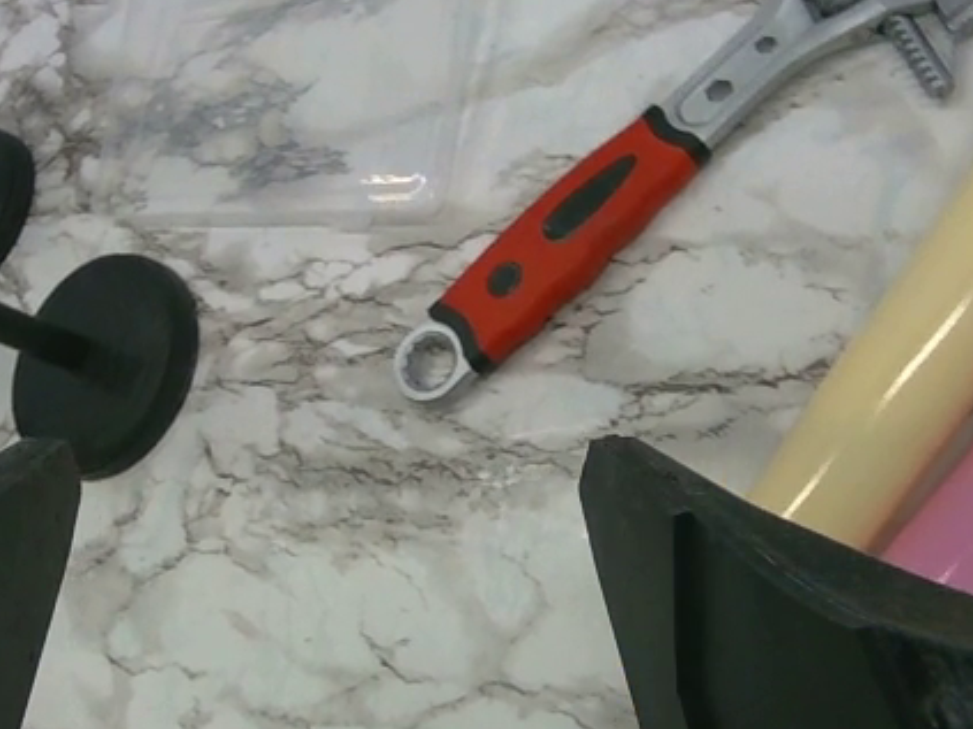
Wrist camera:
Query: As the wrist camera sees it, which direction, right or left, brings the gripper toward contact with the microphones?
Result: right
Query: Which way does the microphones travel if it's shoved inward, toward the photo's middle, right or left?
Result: left
